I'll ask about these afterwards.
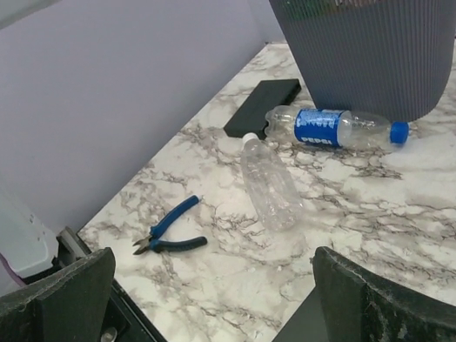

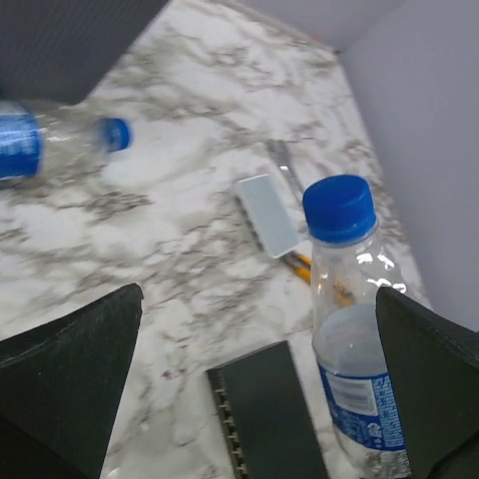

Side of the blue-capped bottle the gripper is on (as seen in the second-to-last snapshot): left
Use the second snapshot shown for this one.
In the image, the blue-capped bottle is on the left.
